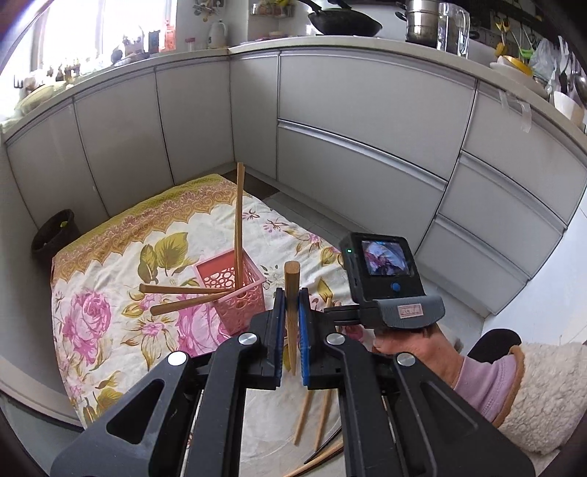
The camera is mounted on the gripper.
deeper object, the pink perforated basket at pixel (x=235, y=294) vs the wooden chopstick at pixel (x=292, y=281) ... The pink perforated basket.
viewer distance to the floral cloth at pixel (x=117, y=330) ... 28.6 centimeters.
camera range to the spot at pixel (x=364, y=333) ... 32.4 centimeters.
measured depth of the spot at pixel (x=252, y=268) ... 29.0 centimeters.
